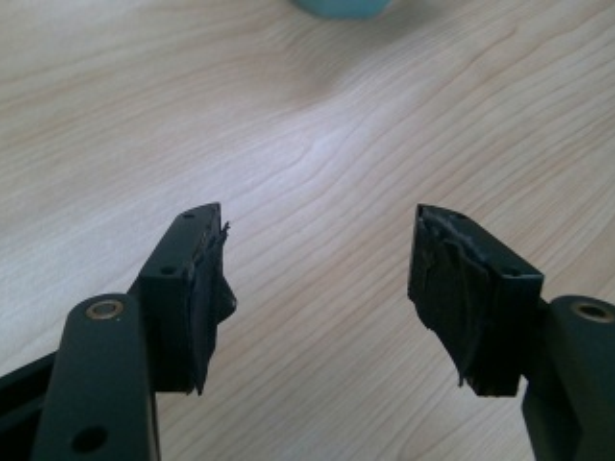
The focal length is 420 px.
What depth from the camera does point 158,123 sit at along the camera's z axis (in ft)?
0.572

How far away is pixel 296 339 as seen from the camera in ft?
0.556

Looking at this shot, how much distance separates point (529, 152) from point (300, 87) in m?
0.129

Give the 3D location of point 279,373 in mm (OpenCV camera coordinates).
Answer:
(-11, 56, 164)

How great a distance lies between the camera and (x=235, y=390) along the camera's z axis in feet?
0.515

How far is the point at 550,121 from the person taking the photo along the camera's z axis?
0.799 feet

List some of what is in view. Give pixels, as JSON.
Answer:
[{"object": "teal cup", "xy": [341, 10]}]

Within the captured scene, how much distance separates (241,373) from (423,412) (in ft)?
0.260

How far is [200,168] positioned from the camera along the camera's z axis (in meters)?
0.175

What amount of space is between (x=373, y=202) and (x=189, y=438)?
0.409 feet

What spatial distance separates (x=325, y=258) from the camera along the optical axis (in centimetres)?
18.2

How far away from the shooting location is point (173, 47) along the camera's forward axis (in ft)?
0.610

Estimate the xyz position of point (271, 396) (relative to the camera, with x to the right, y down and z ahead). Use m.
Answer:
(-0.014, 0.064, 0.161)

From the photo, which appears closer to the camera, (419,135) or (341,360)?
(341,360)

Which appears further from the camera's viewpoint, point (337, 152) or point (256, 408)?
point (337, 152)

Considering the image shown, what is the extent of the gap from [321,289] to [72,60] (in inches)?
5.68

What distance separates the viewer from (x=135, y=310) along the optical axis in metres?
0.069

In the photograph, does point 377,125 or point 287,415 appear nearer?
point 287,415
